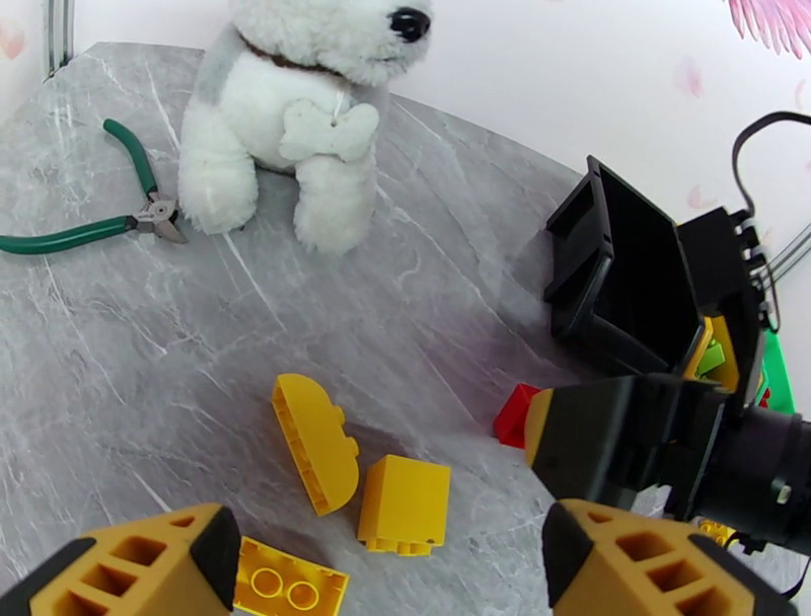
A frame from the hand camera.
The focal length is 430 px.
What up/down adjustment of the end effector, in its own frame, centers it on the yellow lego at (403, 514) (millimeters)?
68mm down
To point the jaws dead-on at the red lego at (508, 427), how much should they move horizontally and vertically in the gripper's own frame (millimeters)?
64mm to the right; 78mm down
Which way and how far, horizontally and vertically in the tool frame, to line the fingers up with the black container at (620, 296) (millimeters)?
217mm to the right; 65mm down
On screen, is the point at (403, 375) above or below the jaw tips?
above
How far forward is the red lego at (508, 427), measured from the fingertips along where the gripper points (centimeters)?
11.9cm
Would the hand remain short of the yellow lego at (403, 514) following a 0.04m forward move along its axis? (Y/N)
Y
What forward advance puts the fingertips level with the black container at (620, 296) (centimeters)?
27.4cm
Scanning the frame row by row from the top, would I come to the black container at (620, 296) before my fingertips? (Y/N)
Y
